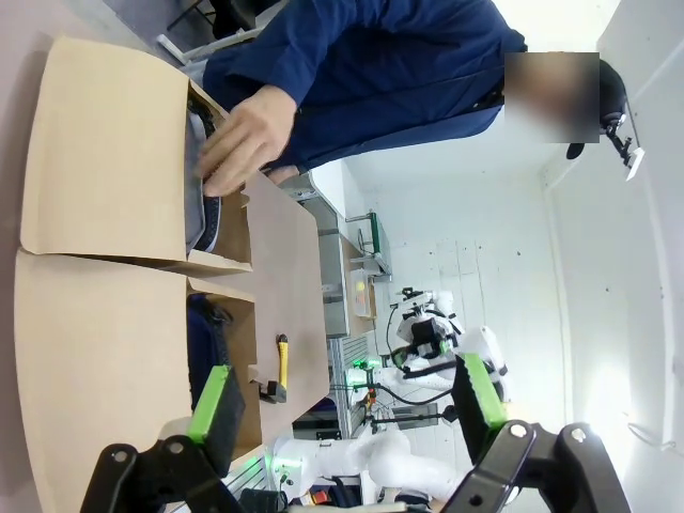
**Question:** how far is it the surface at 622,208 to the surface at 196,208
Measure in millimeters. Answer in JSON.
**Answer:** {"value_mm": 2918}

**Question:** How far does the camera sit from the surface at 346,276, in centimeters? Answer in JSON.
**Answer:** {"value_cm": 209.8}

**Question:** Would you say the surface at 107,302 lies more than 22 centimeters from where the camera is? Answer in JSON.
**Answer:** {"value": true}

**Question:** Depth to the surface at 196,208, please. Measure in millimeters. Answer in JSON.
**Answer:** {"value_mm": 444}

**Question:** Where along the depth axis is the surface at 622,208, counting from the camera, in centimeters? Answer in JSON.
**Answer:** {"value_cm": 229.7}

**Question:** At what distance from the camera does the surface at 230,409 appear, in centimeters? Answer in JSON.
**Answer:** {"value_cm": 11.7}

